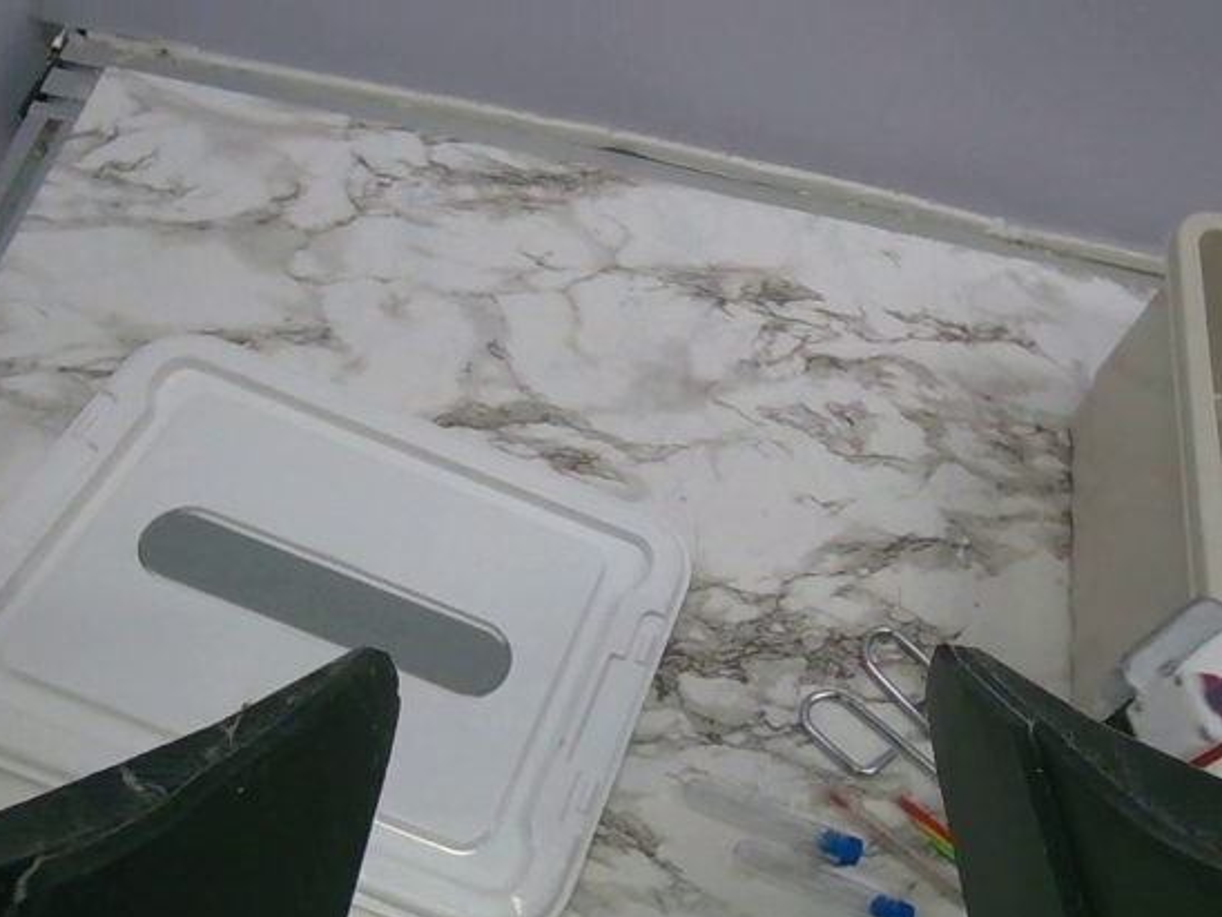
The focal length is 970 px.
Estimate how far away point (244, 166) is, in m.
0.544
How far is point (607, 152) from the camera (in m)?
0.615
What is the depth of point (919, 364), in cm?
58.6
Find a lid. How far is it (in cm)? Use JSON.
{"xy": [255, 525], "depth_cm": 43.5}
